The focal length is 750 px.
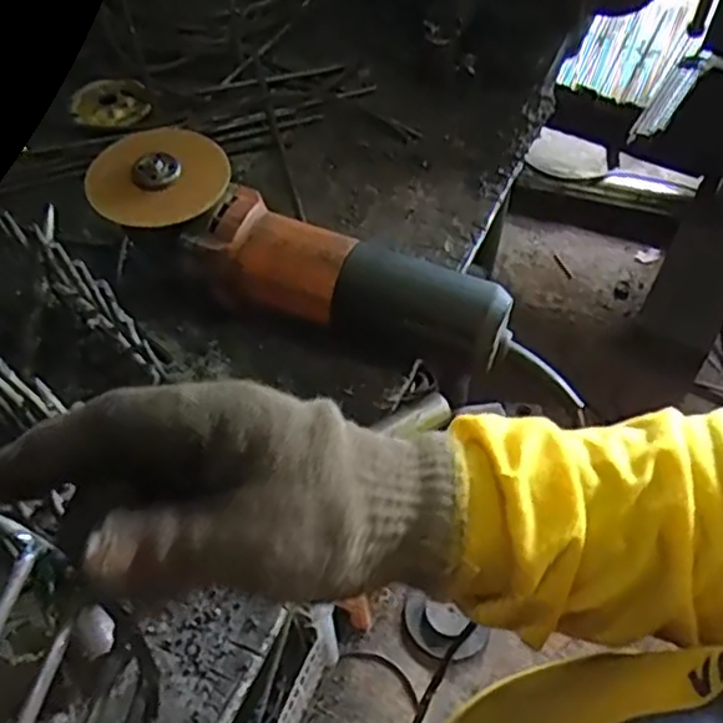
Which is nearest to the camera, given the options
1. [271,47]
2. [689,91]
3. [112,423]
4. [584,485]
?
[112,423]

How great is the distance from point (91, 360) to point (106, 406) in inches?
10.70

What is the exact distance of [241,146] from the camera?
2.104 feet

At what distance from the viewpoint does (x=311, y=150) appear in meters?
0.61

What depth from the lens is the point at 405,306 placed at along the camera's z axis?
1.553ft

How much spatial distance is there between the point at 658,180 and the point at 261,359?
60.44 inches

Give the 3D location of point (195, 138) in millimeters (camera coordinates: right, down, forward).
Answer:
(-109, -145, 490)

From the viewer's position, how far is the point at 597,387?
161.7 cm

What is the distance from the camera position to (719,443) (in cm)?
29.2

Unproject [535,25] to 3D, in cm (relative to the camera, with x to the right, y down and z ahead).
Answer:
(15.6, -30.1, 67.3)

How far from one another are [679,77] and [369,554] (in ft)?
4.42

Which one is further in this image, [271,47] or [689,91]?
[689,91]

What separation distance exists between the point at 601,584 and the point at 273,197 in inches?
16.38

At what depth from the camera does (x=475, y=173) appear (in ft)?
2.00

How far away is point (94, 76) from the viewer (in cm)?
66.1

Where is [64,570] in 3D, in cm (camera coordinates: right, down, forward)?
(-9.5, 6.7, 23.9)

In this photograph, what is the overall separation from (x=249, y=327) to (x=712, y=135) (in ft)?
4.13

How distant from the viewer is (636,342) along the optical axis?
4.973 feet

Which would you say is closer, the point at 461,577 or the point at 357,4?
the point at 461,577

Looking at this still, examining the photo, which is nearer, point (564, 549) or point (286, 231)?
point (564, 549)

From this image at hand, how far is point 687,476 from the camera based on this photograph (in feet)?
0.91

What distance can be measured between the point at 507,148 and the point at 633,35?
1.05 metres

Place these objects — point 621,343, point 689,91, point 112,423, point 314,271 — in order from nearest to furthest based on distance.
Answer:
point 112,423, point 314,271, point 689,91, point 621,343
